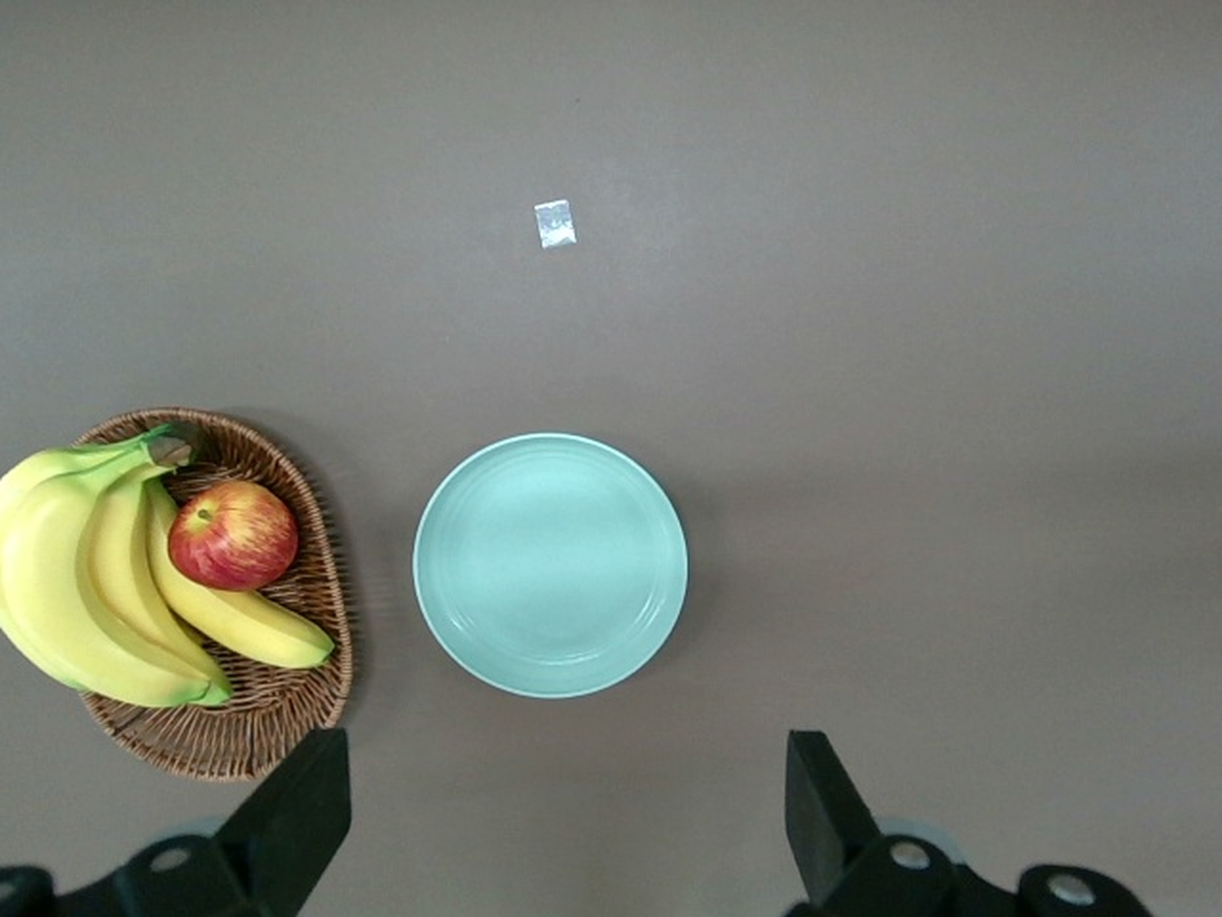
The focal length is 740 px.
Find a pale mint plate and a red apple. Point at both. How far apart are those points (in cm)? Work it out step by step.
Pale mint plate: at (550, 564), depth ≈ 55.3 cm
Red apple: at (231, 533), depth ≈ 47.6 cm
Gap across the image ≈ 20.2 cm
Depth gap = 55.3 - 47.6 = 7.7 cm
Straight-line distance = √(gap across the image² + depth gap²) = √(20.2² + 7.7²) = 21.6 cm
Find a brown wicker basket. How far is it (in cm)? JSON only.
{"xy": [247, 719], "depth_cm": 56.4}
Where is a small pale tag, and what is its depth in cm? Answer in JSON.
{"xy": [554, 220], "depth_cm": 51.7}
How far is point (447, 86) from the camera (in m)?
0.502
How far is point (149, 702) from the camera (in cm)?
47.1
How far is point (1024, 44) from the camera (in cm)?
49.8
